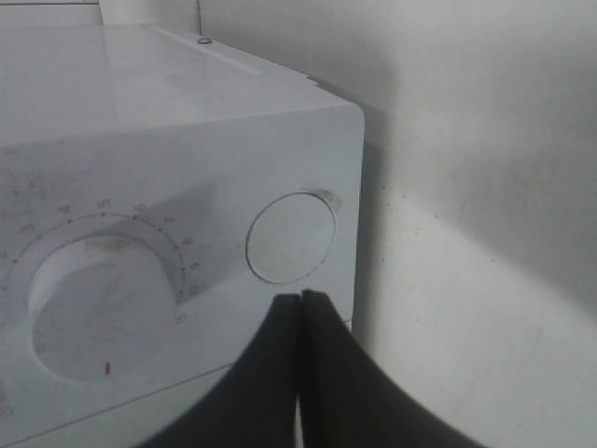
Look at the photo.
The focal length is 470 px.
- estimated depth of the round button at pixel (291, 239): 0.163 metres
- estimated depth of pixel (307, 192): 0.159 metres
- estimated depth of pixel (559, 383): 0.131 metres
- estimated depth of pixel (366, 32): 0.182 metres
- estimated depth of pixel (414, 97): 0.163 metres
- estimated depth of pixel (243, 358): 0.085 metres
